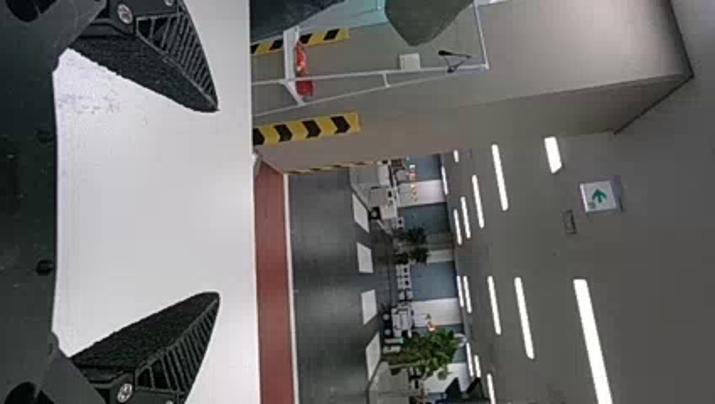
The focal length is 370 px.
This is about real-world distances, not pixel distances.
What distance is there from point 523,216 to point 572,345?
6.405 ft

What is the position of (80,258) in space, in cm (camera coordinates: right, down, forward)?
(-22.3, 4.6, 28.6)

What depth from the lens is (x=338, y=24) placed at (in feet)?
8.070

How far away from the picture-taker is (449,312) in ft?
35.828

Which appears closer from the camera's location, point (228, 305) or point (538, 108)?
point (228, 305)

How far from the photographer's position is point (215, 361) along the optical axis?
17.52 inches

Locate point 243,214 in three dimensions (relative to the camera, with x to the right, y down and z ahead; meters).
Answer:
(-0.186, 0.022, 0.570)

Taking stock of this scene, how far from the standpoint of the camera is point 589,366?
148.26 inches

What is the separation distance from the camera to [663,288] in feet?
8.110

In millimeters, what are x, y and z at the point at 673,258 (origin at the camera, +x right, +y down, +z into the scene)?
(2005, 375, 2341)

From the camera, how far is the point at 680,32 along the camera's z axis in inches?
81.55

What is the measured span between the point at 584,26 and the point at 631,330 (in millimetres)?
2375

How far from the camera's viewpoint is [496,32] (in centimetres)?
225.0

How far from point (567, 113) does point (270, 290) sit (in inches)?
94.10

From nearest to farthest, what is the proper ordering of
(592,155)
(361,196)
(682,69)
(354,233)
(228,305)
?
(228,305) → (682,69) → (592,155) → (354,233) → (361,196)

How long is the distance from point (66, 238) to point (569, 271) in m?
4.559

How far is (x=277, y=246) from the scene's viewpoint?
115.43 inches

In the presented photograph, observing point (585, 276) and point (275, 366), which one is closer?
point (275, 366)

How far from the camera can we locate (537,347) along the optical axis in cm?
551.1

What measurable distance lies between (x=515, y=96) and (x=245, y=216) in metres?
2.013

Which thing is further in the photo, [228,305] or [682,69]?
[682,69]

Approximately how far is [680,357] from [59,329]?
3287 mm

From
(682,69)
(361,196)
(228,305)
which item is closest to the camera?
(228,305)
